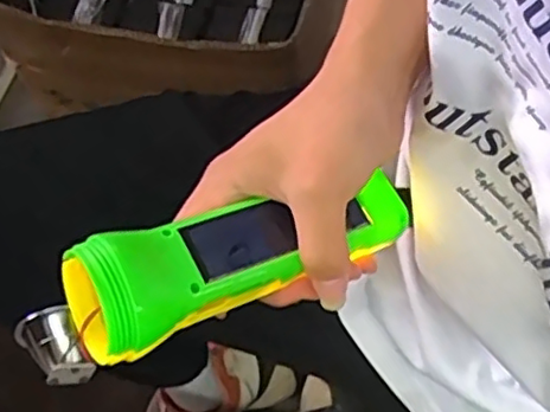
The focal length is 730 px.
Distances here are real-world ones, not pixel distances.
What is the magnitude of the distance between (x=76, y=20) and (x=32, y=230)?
1.048ft

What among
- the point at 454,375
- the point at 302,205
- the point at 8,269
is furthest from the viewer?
the point at 8,269

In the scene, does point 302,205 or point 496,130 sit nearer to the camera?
point 302,205

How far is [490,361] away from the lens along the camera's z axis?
424 millimetres

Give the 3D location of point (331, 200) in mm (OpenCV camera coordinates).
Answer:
(25, -2, 319)

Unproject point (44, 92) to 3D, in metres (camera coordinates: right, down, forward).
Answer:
(-0.329, -0.162, 1.033)

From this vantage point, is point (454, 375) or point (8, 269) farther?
point (8, 269)

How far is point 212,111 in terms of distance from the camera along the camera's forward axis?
55.8 cm

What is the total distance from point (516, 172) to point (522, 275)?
55 mm

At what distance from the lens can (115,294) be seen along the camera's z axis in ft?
0.957

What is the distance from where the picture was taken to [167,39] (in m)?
0.811

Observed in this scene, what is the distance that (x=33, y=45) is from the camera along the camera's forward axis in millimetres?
897

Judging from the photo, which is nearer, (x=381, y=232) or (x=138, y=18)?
(x=381, y=232)

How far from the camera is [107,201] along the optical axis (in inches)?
24.77

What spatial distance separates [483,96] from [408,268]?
0.117 meters

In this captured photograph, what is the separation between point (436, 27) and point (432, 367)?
0.660ft

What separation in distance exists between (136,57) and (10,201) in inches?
11.21

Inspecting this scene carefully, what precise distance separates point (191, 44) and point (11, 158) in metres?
0.290

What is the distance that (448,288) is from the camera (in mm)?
398

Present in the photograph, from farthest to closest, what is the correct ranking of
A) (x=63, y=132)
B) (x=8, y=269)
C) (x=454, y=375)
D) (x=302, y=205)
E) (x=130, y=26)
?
(x=130, y=26) > (x=8, y=269) > (x=63, y=132) > (x=454, y=375) > (x=302, y=205)

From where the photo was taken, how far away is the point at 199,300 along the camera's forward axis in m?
0.303

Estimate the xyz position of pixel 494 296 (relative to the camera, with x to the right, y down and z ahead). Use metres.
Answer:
(0.115, 0.048, 0.384)

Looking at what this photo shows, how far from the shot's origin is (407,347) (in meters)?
0.440
